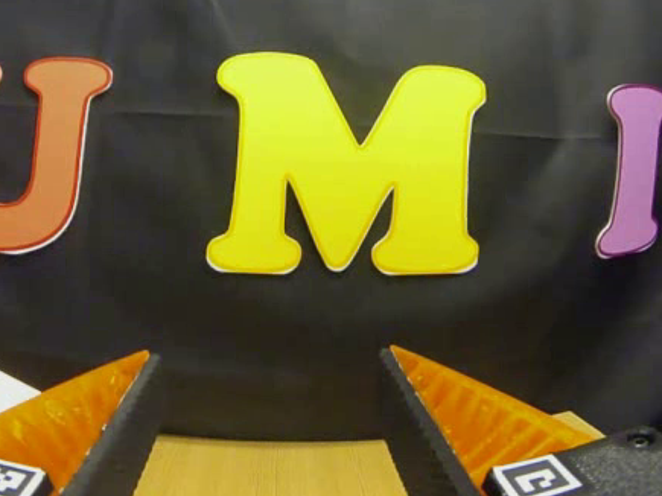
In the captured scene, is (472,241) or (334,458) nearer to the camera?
(472,241)

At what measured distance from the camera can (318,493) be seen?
60.2 cm

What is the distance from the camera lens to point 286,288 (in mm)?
573

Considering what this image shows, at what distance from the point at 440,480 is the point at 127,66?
1.941ft

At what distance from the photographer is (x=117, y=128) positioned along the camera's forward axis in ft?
1.723

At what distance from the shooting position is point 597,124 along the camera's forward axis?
606mm

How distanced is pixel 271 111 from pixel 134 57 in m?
0.194

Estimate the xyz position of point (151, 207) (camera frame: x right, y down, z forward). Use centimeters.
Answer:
(-21.0, -4.9, 54.1)

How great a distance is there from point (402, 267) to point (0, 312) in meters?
0.520

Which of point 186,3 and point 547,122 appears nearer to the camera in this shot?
point 186,3

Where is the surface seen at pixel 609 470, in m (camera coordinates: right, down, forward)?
(0.051, 0.049, 0.070)

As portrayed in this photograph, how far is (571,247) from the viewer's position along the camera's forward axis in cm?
62.2

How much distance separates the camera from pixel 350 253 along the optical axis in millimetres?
571

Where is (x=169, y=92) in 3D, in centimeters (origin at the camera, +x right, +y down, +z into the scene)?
(-19.2, -20.7, 52.6)

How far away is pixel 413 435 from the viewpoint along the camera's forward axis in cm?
11.2

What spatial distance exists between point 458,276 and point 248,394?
12.56 inches

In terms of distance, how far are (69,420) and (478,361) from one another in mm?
626

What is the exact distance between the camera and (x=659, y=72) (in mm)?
593

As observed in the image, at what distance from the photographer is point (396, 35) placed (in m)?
0.551

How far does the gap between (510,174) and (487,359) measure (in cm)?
29.0
